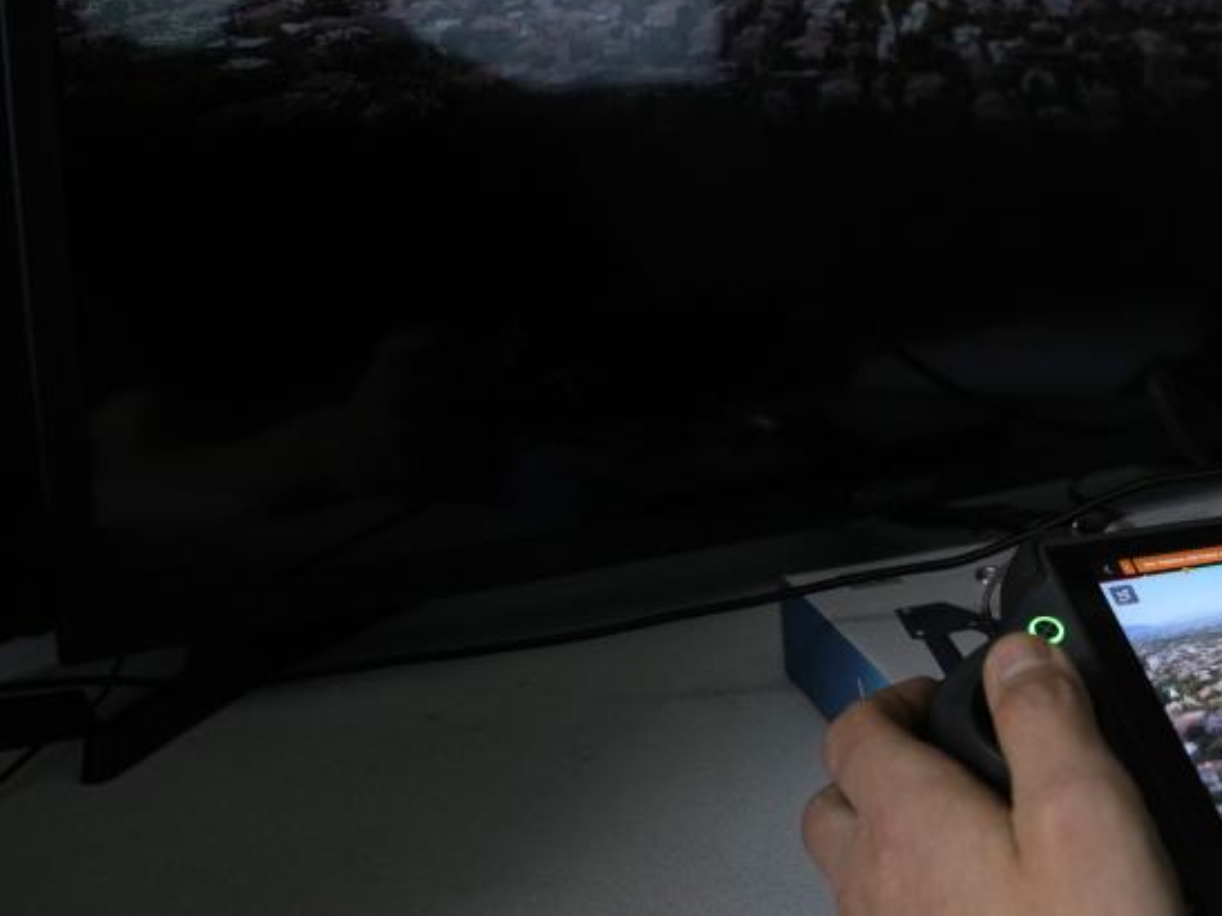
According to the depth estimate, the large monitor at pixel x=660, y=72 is 1051 millimeters from the camera.
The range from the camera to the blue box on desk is 987 millimeters.
